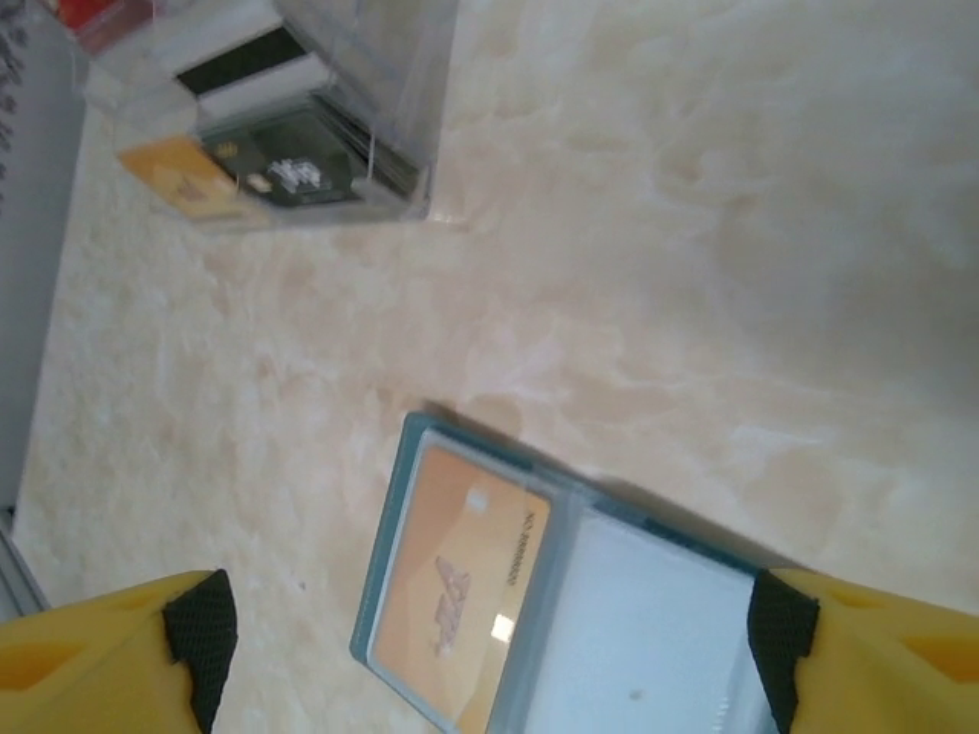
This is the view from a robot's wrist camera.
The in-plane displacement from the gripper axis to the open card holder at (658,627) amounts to 0.05 m right and 0.06 m down.
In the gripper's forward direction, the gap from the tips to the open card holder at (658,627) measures 0.05 m.
